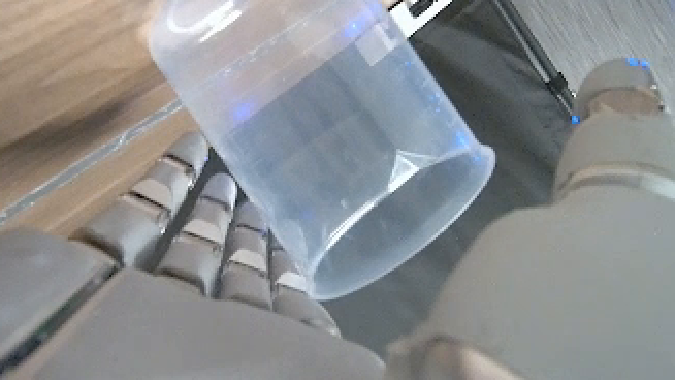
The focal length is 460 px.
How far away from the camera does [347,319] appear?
0.57 metres

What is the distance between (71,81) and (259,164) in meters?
0.07

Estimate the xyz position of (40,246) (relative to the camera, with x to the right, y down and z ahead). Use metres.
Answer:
(-0.048, 0.008, 0.070)

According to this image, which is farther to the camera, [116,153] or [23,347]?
[116,153]

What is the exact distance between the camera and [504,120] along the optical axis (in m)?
0.81

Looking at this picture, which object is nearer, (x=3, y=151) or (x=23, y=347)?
(x=23, y=347)

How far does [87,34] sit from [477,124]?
72.4 centimetres

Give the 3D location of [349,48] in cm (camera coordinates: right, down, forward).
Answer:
(0.2, -3.1, 11.0)

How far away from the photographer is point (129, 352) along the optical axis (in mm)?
63

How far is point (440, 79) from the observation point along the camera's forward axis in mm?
763

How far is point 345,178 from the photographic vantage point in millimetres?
112

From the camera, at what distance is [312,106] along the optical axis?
0.11 metres

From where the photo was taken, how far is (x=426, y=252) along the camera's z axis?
65.1 cm

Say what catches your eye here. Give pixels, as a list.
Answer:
- clear measuring cup (314, 96)

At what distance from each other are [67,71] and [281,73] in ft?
0.21

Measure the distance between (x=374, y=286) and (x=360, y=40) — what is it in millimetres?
515

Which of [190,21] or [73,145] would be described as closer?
[190,21]

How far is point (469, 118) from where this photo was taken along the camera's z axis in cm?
77.2
